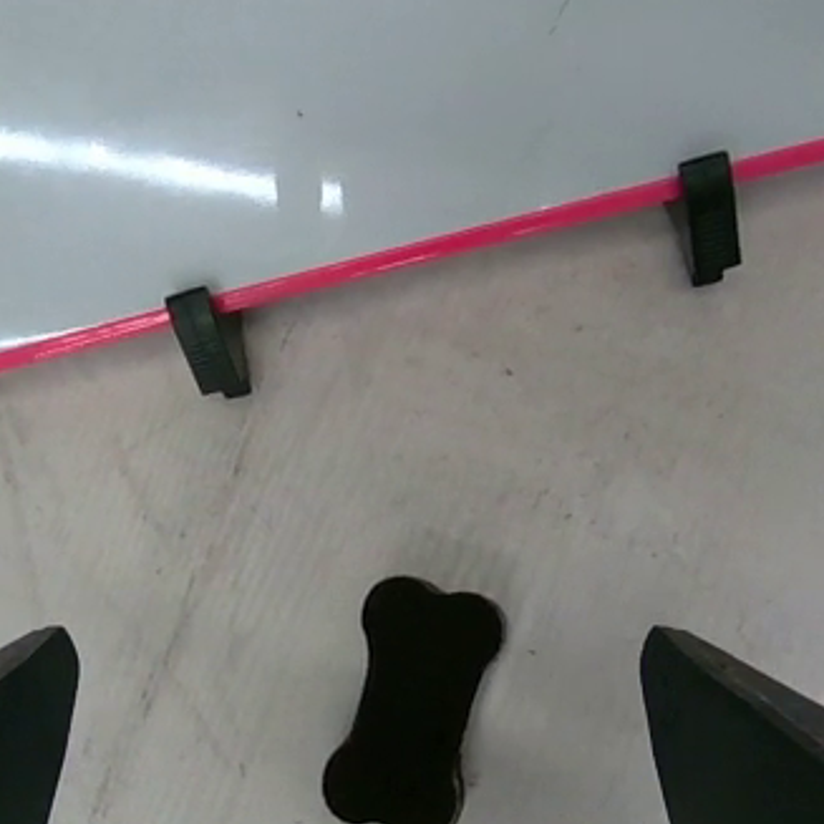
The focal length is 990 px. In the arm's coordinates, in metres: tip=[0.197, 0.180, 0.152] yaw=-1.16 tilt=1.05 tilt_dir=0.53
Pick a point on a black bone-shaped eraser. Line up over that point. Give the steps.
Black bone-shaped eraser: at (414, 709)
Spot straight below the gripper: (454, 676)
Offset right in the picture ≈ -0.012 m
Offset up in the picture ≈ -0.009 m
Picture right, in the arm's axes = (cos(yaw), sin(yaw)) = (cos(-1.16), sin(-1.16)) = (0.399, -0.917)
Picture up, in the arm's axes = (-sin(yaw), cos(yaw)) = (0.917, 0.399)
Move = offset right · picture right + offset up · picture up = -0.012 · (0.399, -0.917) + (-0.009) · (0.917, 0.399) = (-0.013, 0.007) m
New position = tip + move = (0.197, 0.180) + (-0.013, 0.007) = (0.184, 0.187) m
Length of the move = √((-0.013)² + 0.007²) = 0.015 m
Lined up to begin with (within 0.02 m)? 0.015 < 0.02, so yes
